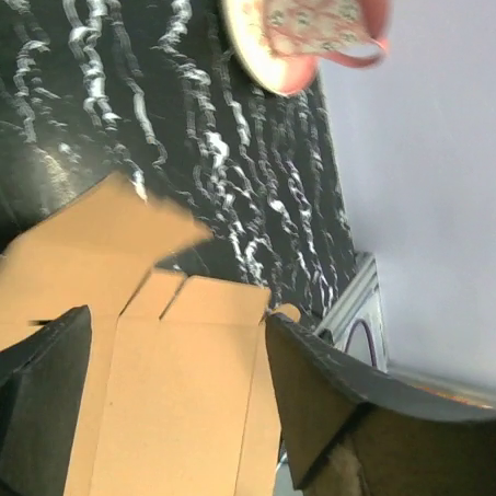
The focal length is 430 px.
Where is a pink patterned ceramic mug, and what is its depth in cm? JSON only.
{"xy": [321, 25], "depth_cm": 46.8}
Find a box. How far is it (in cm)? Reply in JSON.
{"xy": [177, 434], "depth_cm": 48.2}
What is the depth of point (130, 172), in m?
0.407
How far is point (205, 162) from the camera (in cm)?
47.8
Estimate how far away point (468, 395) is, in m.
0.841
